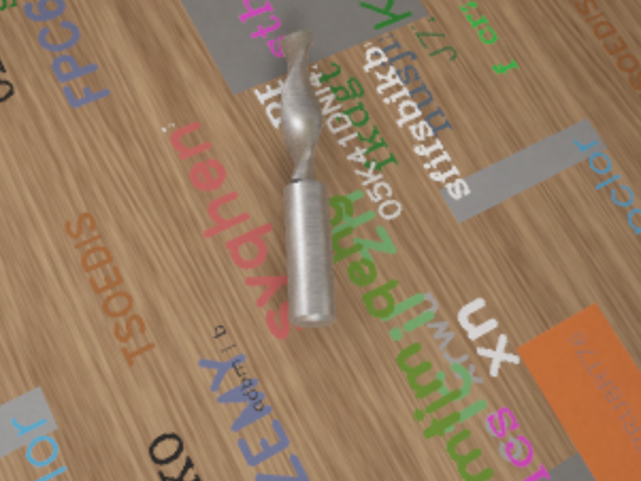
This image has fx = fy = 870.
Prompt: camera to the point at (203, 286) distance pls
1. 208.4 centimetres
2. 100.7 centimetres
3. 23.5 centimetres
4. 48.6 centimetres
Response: 3

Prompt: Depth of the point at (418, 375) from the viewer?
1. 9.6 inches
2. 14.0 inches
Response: 1

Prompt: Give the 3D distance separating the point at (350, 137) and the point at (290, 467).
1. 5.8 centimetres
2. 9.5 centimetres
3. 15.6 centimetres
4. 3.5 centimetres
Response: 2

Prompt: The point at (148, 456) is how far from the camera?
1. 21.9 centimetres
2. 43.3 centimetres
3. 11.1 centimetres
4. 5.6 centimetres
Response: 1

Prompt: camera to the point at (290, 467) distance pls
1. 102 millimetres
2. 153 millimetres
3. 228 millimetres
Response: 3

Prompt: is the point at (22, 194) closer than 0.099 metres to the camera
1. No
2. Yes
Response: 1

